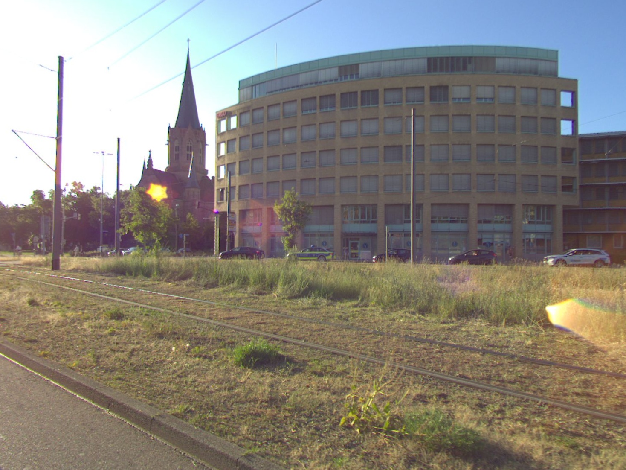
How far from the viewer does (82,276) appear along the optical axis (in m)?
18.5

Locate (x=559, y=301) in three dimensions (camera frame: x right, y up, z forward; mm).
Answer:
(4668, -1230, 8176)

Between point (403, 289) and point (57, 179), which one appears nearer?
point (403, 289)

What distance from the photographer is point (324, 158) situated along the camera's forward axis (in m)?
55.2

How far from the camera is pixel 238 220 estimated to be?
62151 mm

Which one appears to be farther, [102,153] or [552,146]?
[102,153]

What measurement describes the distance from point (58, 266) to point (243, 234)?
130 feet

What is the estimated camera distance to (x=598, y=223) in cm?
5711

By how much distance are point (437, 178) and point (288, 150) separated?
1964cm

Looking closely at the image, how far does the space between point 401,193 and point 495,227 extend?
12.1 m

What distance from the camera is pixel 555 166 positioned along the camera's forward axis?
174ft

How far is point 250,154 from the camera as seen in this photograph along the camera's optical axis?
60815 millimetres

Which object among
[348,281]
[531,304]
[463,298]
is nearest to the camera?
[531,304]

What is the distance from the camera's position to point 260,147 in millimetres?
59855

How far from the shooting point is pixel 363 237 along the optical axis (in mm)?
53584

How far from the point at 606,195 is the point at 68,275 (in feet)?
206

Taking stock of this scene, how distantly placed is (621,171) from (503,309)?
61417mm

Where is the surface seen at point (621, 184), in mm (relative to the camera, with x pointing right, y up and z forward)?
(40263, 6365, 56388)

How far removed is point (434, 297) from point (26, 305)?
915 centimetres

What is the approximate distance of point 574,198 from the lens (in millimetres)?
53448

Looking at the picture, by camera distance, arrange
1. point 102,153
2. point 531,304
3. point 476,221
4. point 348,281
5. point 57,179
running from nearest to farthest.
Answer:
1. point 531,304
2. point 348,281
3. point 57,179
4. point 476,221
5. point 102,153

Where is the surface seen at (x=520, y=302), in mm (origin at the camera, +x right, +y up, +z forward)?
(3931, -1236, 8155)
